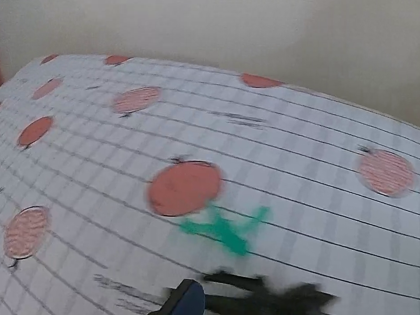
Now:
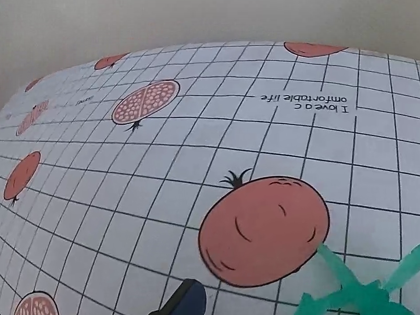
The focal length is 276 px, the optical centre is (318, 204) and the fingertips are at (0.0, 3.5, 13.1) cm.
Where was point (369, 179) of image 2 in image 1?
[255, 171]
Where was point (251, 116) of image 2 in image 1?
[200, 123]
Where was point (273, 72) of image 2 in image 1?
[225, 95]
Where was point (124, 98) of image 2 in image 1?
[123, 94]
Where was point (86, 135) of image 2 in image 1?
[91, 114]
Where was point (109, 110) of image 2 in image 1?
[111, 100]
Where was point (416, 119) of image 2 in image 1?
[308, 138]
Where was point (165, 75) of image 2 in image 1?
[154, 83]
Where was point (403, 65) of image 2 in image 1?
[321, 100]
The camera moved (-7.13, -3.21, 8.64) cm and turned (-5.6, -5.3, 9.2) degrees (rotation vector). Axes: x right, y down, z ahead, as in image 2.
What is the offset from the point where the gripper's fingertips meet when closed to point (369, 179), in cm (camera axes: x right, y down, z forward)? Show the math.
Same point in image 1: (255, 171)
Lens distortion: small
With the camera's turn undone = (255, 171) rotated by (5.6, 5.3, -9.2) degrees = (274, 153)
Parallax in x = 274 - 369 = -95 px
Pixels from centre = 274 - 318 = -44 px
Depth = (focal length * move right - pixels from centre * move ahead) / parallax = (276 * (-7.13) - (-44) * 8.64) / (-95) = (-1967.88 - (-380.16)) / (-95) = -1587.72 / (-95) = 16.7 cm
Right of the camera = (x - centre x) * depth / focal length = (369 - 318) * 16.7 / 276 = 3.1 cm
Down from the camera = (y - centre y) * depth / focal length = (179 - 204) * 16.7 / 276 = -1.5 cm
From the fingertips = (right, down, depth) - fingertips = (3.1, -1.5, 16.7) - (0.0, 3.5, 13.1) = (3.1, -5.0, 3.6) cm
If I closed now, would that point be between the fingertips? no
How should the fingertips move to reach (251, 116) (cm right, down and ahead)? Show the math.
Same point in image 1: (200, 123)
Lens distortion: too large to triangulate
Estimated depth ~ 18.5 cm
Right of the camera ~ -4.8 cm
Down from the camera ~ -6.3 cm
From the fingertips = (right, down, depth) - fingertips = (-4.8, -6.3, 18.5) - (0.0, 3.5, 13.1) = (-4.8, -9.8, 5.4) cm
If I closed now, would that point be between the fingertips? no
